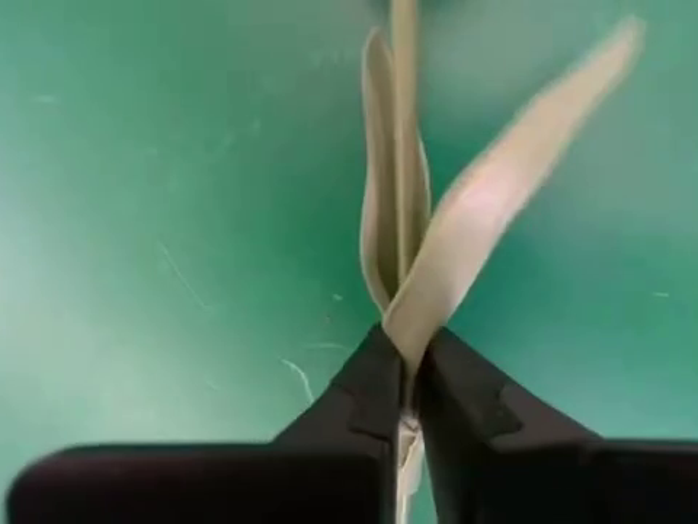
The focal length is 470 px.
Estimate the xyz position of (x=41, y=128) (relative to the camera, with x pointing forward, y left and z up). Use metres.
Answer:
(0.118, 0.077, 0.033)

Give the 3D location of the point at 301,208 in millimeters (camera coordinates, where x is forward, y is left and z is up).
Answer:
(113, 11, 13)

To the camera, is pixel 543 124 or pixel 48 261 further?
pixel 48 261

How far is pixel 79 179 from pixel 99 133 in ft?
0.044

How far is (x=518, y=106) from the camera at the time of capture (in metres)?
0.099

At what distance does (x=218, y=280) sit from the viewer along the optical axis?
12.2 cm

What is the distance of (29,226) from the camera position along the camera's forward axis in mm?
126

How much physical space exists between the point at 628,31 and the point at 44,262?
0.151m

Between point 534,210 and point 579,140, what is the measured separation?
17 mm

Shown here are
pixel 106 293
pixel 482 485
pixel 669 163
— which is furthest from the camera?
pixel 106 293

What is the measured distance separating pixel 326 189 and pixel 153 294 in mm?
55

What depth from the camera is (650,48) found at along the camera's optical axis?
0.092 meters

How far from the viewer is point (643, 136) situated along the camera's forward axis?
96mm

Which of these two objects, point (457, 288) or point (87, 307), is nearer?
point (457, 288)

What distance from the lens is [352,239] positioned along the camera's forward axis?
0.368 ft

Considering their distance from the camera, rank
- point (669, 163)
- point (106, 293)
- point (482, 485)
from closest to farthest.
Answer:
1. point (482, 485)
2. point (669, 163)
3. point (106, 293)

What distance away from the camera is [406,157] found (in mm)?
103

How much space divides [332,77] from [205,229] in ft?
0.157

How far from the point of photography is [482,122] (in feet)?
0.330

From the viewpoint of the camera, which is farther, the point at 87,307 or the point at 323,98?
the point at 87,307

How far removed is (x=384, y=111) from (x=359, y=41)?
0.051 feet

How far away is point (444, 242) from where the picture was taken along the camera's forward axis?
0.102m

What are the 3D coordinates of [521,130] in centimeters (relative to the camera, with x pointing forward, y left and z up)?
(10.0, -3.7, 2.8)
